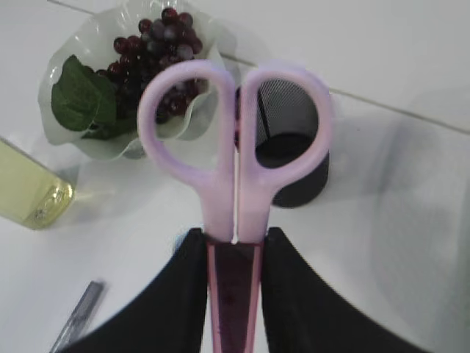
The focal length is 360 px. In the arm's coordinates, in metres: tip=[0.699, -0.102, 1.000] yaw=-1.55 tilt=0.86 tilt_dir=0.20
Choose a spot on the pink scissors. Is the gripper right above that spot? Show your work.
Pink scissors: at (260, 183)
Going straight down, the gripper lands at: (232, 238)
Offset right in the picture ≈ 0.013 m
Offset up in the picture ≈ 0.012 m
Picture right, in the arm's axes = (cos(yaw), sin(yaw)) = (cos(-1.55), sin(-1.55)) = (0.021, -1.000)
Picture up, in the arm's axes = (-sin(yaw), cos(yaw)) = (1.000, 0.021)
Move = offset right · picture right + offset up · picture up = 0.013 · (0.021, -1.000) + 0.012 · (1.000, 0.021) = (0.012, -0.013) m
Target = tip + move = (0.699, -0.102) + (0.012, -0.013) = (0.711, -0.115) m
Length of the move = √(0.012² + (-0.013)²) = 0.018 m
Lined up (within 0.02 m)? 0.018 < 0.02, so yes
